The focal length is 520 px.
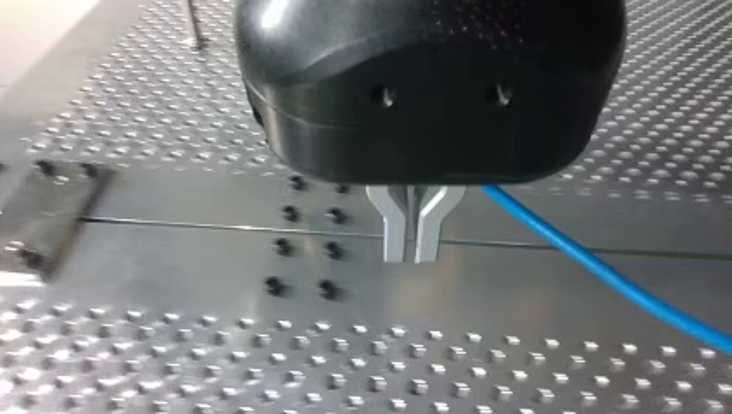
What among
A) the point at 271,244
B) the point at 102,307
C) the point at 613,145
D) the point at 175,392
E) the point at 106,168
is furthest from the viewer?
the point at 613,145

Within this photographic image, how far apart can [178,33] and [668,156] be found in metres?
0.448

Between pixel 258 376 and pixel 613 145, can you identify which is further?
pixel 613 145

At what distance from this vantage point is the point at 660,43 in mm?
528

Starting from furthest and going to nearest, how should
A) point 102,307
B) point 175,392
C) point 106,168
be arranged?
point 106,168, point 102,307, point 175,392

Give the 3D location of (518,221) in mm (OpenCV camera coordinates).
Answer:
(95, -1, 340)

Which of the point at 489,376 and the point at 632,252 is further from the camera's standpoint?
the point at 632,252

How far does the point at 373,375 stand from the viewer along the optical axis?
25.9cm

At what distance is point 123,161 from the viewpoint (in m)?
0.372

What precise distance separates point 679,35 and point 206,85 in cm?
47.4

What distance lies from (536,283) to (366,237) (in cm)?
10.4

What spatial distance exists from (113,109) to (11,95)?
0.091m

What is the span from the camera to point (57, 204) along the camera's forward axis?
33.3cm

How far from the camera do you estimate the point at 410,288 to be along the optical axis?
298 mm

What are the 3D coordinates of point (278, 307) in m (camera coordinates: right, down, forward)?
(-0.051, 0.046, 0.286)

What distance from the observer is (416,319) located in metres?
0.283

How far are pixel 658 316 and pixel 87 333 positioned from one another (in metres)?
0.303

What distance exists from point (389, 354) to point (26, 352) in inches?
7.14

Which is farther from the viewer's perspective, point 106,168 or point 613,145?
point 613,145

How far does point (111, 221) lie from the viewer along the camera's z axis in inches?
13.04

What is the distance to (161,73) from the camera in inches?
18.15

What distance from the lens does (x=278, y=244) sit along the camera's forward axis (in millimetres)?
317

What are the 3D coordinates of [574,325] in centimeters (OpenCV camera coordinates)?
(10.9, 5.5, 28.3)
